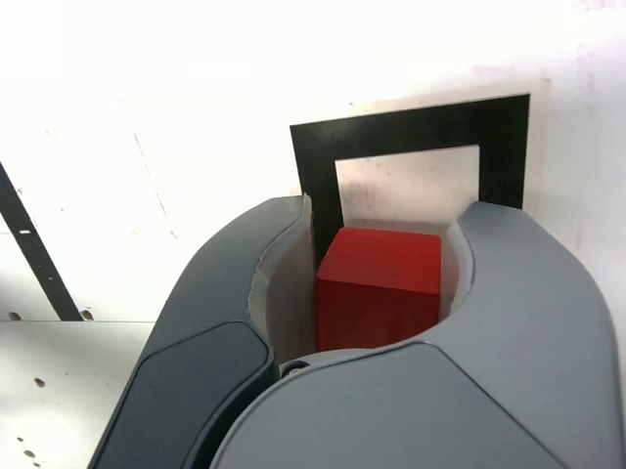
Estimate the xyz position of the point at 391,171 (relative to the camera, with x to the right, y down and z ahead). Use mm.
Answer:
(37, -29, 171)

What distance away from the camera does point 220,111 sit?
175 mm

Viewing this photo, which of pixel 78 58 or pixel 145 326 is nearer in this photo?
pixel 78 58

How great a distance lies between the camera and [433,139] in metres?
0.161

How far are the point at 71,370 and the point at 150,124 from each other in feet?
0.706

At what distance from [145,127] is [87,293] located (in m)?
0.126

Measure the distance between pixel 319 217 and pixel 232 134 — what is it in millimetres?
57

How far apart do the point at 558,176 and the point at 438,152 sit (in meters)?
0.050

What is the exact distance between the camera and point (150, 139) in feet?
0.618

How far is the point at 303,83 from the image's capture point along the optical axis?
0.162 meters

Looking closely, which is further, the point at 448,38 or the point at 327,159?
the point at 327,159

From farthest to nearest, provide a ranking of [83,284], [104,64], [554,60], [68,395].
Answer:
[68,395] > [83,284] > [104,64] > [554,60]

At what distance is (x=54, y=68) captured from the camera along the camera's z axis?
0.183m

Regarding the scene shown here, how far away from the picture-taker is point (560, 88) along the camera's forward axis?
14.4 cm

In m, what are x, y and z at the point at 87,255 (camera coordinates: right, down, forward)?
(-0.136, 0.013, 0.232)

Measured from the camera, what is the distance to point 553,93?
145 millimetres

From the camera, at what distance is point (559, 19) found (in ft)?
0.443
